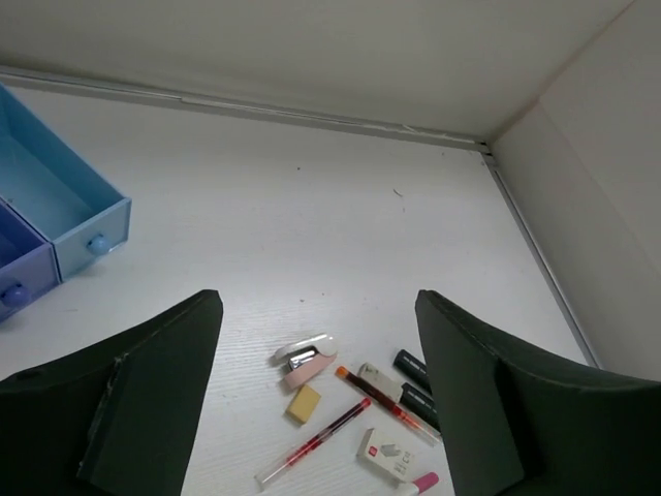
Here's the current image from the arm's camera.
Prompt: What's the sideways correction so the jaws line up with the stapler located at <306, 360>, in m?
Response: Left 0.022 m.

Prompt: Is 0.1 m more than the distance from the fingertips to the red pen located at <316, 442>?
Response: No.

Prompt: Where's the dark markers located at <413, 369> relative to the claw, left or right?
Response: Right.

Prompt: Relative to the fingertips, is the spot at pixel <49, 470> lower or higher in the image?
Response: Lower.

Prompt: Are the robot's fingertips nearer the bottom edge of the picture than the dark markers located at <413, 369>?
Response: No.

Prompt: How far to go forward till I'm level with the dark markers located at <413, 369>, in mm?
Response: 113 mm.

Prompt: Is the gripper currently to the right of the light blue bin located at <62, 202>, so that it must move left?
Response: Yes.

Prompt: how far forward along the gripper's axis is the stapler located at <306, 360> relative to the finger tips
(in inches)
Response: 3.8 in.

